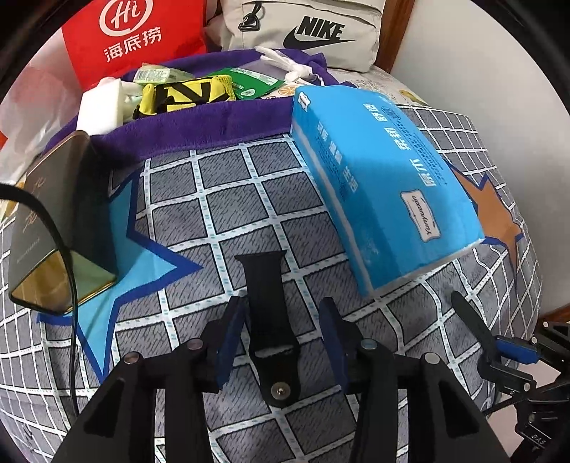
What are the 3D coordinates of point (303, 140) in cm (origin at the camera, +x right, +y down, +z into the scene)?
(1.8, -8.4, 15.7)

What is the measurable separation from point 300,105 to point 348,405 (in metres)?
0.206

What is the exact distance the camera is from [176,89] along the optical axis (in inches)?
6.70

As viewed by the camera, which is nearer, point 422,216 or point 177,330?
point 422,216

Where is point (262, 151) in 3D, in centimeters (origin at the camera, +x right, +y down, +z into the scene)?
(-1.6, -8.0, 17.1)

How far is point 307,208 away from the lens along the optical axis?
154 mm

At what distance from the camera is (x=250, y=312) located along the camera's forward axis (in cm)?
12.0

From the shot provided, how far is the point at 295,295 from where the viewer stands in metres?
0.127

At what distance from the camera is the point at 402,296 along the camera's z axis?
0.424ft

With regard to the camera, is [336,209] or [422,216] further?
[336,209]

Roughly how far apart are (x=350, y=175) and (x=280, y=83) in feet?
0.586

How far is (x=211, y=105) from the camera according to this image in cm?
14.1

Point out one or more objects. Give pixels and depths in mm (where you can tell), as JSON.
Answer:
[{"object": "purple towel", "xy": [200, 128], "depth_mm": 152}, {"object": "red bag", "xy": [139, 36]}, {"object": "Nike pouch", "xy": [314, 32]}, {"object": "metal stud", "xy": [280, 390], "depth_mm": 101}, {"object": "blue tissue pack", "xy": [377, 188], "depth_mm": 97}]

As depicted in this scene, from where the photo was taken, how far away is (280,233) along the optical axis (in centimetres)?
14.4

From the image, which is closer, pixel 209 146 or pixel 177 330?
pixel 177 330

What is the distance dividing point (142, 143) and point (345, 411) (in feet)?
0.808

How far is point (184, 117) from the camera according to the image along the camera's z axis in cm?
14.0

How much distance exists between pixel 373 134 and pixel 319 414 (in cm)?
16.7
